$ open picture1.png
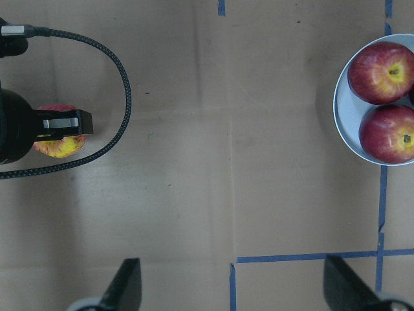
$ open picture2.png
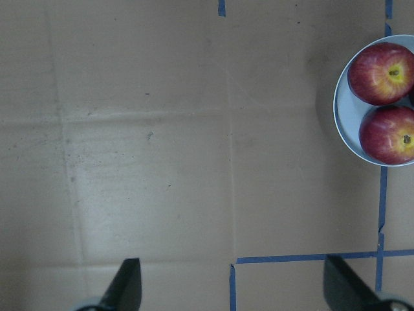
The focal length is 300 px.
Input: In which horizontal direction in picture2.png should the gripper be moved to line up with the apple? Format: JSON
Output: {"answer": "right"}
